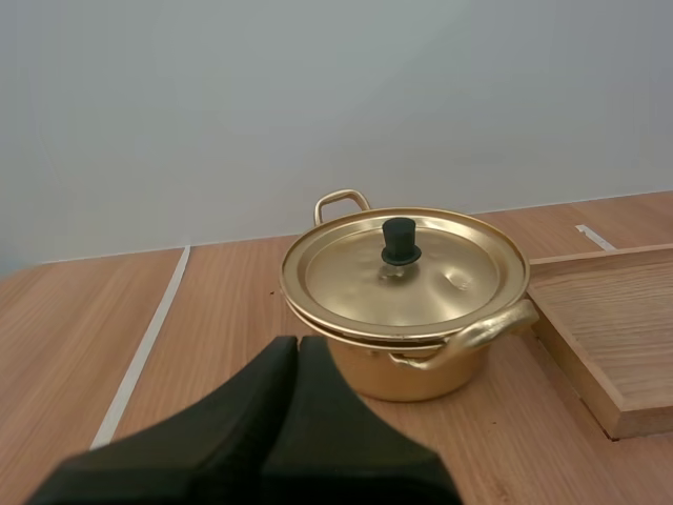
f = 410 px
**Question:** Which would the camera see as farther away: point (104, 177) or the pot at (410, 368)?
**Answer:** Of point (104, 177) and the pot at (410, 368), the camera is farther from point (104, 177).

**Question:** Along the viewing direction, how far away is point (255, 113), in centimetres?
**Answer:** The range from the camera to point (255, 113) is 42.2cm.

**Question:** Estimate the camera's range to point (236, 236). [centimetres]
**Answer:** Point (236, 236) appears at a camera distance of 49.5cm.

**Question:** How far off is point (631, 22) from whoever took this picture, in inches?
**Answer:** Relative to the camera, point (631, 22) sits at a depth of 16.0in.

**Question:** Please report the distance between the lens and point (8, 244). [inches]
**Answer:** From the lens, point (8, 244) is about 18.7in away.

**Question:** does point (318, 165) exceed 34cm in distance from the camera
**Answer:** Yes

